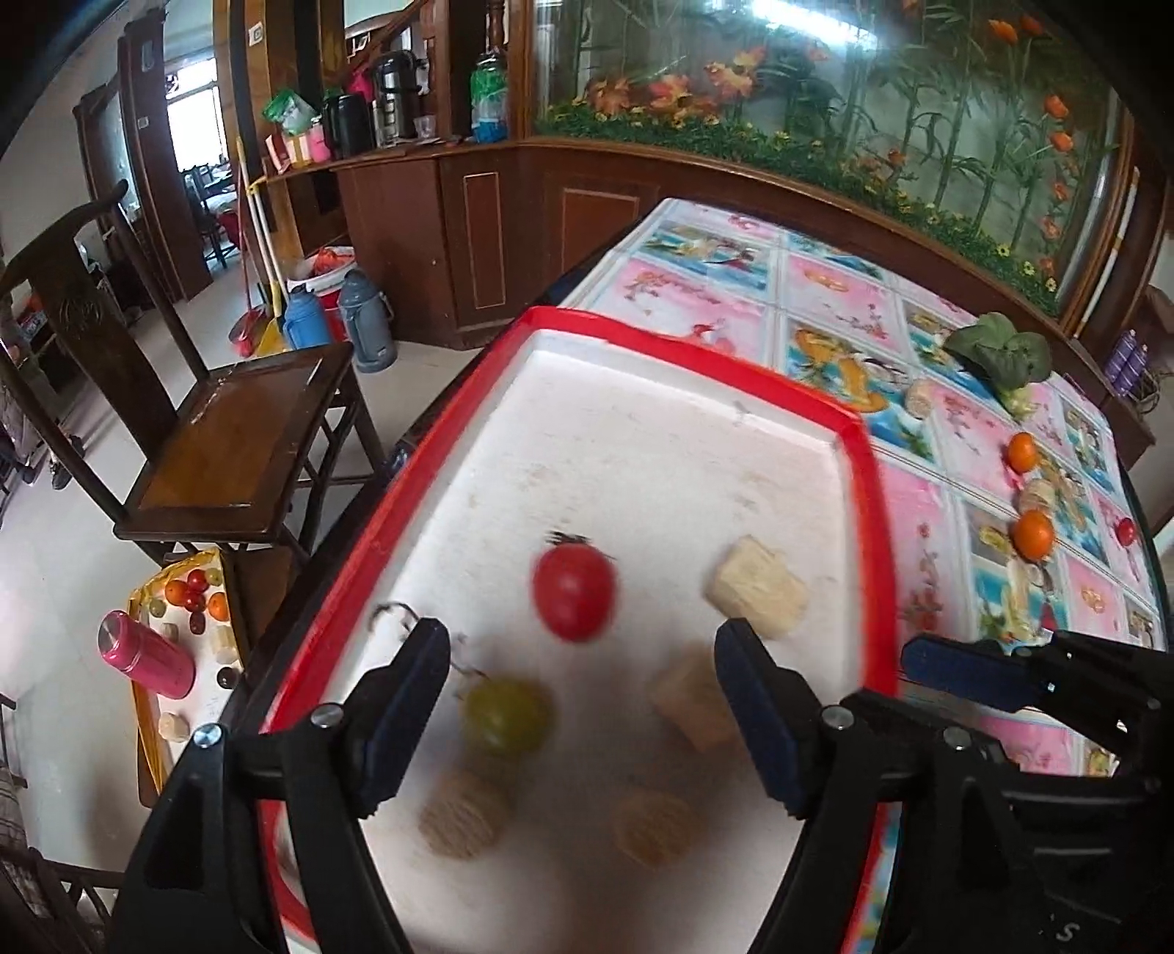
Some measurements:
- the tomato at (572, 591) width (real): 28 millimetres.
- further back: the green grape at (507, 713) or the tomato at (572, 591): The tomato.
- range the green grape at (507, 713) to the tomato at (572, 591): 44 millimetres.
